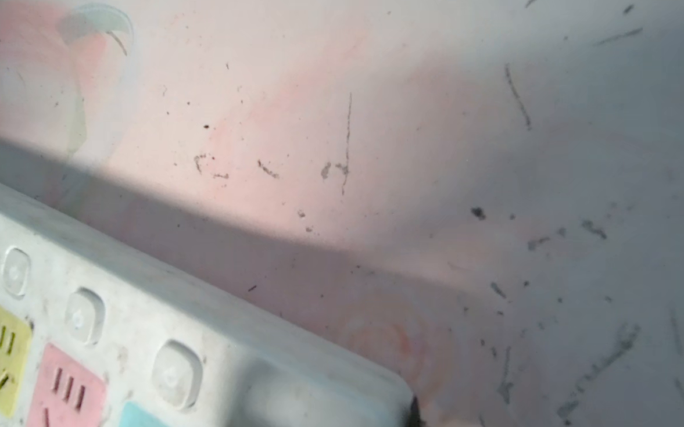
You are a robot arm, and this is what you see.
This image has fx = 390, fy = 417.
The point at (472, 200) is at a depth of 0.12 meters.
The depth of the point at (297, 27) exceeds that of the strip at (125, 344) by 0.03 meters.
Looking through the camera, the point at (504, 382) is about 0.11 meters away.
